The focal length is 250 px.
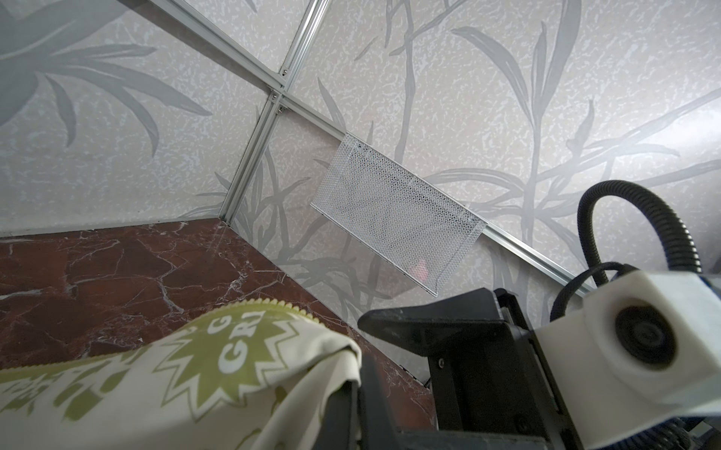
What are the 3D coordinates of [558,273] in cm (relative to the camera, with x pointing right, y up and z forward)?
(43.2, -10.1, 54.8)

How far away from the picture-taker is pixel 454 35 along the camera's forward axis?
0.580 meters

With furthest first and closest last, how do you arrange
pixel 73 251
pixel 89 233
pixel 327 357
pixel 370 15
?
pixel 370 15, pixel 89 233, pixel 73 251, pixel 327 357

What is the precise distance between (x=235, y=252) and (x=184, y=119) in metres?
0.292

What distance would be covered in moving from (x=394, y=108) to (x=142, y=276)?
2.002 feet

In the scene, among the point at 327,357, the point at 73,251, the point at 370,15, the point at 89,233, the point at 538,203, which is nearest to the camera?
the point at 327,357

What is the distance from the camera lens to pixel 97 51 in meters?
0.368

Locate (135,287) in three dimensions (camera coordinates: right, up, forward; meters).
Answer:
(-0.355, -0.094, 0.401)

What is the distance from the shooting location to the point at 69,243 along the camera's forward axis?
0.401m

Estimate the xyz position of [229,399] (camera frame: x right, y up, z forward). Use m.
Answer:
(-0.045, -0.056, 0.087)

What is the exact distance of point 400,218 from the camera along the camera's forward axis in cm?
59.5

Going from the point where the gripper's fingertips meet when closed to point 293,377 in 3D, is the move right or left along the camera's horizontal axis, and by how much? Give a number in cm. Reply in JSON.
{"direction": "left", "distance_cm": 2.2}

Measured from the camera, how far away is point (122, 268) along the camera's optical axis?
41.5 cm

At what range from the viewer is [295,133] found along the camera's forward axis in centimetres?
70.3

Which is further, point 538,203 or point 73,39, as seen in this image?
point 538,203

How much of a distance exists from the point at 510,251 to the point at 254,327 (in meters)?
0.624

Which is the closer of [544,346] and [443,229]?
[544,346]

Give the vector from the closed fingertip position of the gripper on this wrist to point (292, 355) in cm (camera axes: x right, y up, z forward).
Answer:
(-2.3, 0.7, -0.4)

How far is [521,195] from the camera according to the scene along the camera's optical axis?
57.2 cm

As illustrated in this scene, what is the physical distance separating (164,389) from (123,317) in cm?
37.2

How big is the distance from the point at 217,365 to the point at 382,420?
67 millimetres

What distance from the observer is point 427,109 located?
2.003ft

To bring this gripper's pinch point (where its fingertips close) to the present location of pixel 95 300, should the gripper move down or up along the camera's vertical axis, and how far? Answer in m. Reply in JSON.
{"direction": "down", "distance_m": 0.049}

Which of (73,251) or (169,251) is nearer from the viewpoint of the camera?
(73,251)

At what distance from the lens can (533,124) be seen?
554mm

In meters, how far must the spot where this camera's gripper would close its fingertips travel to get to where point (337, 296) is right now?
0.639

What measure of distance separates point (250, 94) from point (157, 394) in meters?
0.682
